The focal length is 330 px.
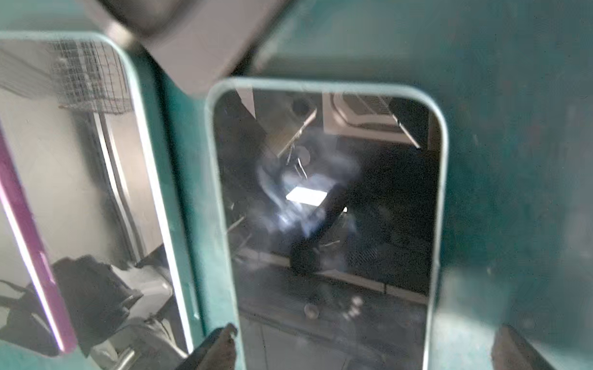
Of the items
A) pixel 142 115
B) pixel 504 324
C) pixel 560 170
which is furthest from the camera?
pixel 142 115

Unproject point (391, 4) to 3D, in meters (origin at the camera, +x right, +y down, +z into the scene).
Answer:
(0.025, -0.045, 0.080)

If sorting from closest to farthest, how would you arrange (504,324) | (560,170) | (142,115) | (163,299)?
1. (560,170)
2. (504,324)
3. (142,115)
4. (163,299)

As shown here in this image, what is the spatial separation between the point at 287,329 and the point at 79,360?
0.14m

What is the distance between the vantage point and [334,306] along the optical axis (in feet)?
0.40

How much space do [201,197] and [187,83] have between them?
0.134 ft

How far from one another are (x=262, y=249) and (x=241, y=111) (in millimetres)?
48

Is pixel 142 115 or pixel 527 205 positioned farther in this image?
pixel 142 115

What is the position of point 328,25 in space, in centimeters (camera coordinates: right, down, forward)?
(0.9, -4.2, 8.9)

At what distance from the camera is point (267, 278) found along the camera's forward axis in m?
0.13

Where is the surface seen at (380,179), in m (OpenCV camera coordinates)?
(0.026, -0.002, 0.096)

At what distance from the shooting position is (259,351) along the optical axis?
0.486 ft

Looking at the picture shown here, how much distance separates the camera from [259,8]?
89mm

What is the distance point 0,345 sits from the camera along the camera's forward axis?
0.24 meters

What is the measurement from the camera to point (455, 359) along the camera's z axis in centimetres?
10.8

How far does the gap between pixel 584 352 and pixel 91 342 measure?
0.21 metres

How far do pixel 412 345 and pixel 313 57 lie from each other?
0.317 feet

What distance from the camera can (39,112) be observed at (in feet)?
0.47

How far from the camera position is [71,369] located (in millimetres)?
219

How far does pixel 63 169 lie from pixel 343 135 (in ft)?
0.38

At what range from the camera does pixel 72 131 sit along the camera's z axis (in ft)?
0.46

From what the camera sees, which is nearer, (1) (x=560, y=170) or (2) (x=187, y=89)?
(1) (x=560, y=170)

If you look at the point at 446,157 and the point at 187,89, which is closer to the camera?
the point at 446,157
